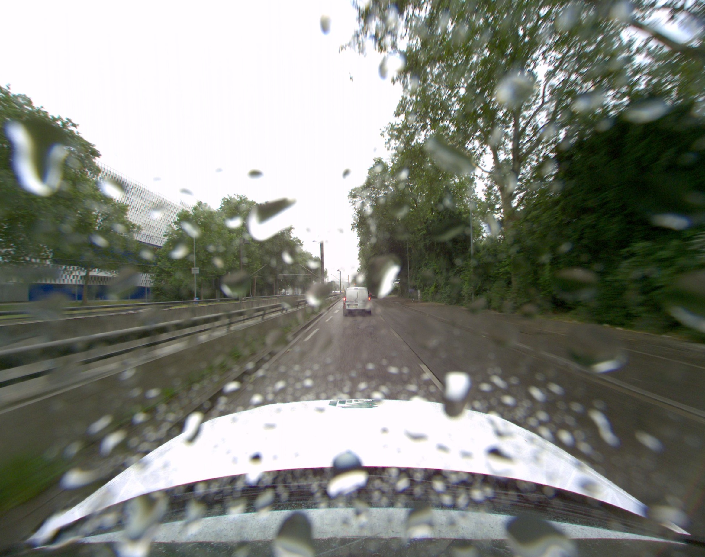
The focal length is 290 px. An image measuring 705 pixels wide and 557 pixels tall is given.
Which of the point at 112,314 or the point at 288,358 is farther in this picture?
the point at 112,314

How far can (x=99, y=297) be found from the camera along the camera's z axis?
5701 cm

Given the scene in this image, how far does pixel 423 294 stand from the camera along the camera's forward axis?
38.2 meters

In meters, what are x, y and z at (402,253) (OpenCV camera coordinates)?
(8.81, -4.26, 52.16)

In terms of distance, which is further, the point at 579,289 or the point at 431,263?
the point at 431,263

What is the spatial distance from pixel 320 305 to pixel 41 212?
77.9 ft

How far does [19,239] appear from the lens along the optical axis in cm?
2925

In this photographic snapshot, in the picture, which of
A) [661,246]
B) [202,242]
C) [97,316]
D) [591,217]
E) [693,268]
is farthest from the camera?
[202,242]

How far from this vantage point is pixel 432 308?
22.4 m

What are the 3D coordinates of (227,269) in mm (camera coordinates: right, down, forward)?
(-23289, -1572, 54598)

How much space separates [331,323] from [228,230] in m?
48.0

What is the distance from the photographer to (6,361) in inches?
333

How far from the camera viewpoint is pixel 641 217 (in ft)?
34.2

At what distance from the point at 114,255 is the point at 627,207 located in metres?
55.4

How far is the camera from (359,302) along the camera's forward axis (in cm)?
1717

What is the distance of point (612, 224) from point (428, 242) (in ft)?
62.9

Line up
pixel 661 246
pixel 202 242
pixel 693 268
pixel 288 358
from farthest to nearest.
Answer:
pixel 202 242
pixel 661 246
pixel 693 268
pixel 288 358

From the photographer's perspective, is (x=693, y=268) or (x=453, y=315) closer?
(x=693, y=268)

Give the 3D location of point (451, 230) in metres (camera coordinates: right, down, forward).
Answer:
(8.75, -4.18, 26.17)

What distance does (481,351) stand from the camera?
7.31m

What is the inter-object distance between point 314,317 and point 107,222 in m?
41.4

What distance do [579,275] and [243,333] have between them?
13.0 meters

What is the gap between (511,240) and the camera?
17089 millimetres
